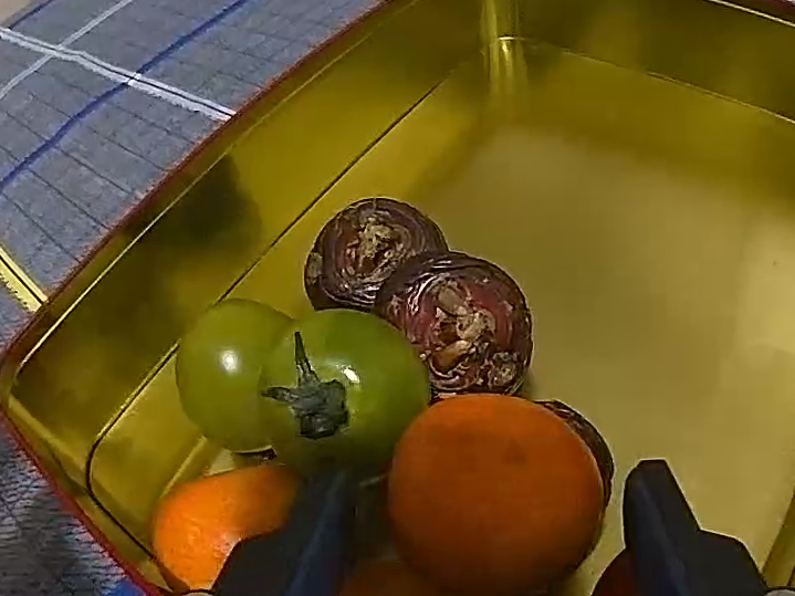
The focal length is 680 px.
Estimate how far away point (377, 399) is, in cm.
12.5
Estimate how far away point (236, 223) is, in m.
0.191
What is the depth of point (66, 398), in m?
0.153
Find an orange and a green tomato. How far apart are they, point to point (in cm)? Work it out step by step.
Orange: at (493, 487), depth ~ 10.6 cm
Green tomato: at (346, 382), depth ~ 12.4 cm
Difference across the image ~ 3.1 cm
Depth difference = 12.4 - 10.6 = 1.8 cm
Straight-line distance = sqrt(difference across the image**2 + depth difference**2) = sqrt(3.1**2 + 1.8**2) = 3.6 cm
